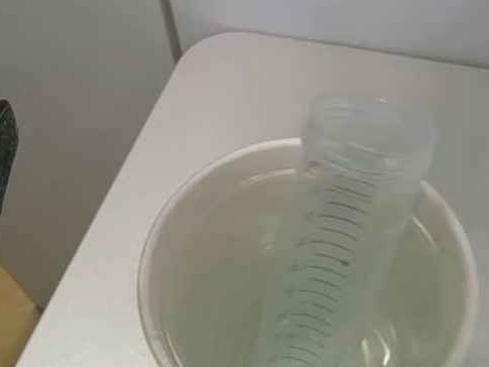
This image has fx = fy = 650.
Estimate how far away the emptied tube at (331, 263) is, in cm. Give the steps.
Physical size ≈ 2.9 cm
Opposite edges: (280, 252), (384, 276)
Size in pixels = √((384 - 280)² + (276 - 252)²) = 107 px
Depth = focal length · physical size / size in pixels = 650 · 2.9 / 107 = 17.6 cm
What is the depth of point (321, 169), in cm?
18.9
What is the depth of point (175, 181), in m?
0.309
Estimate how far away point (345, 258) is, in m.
0.174
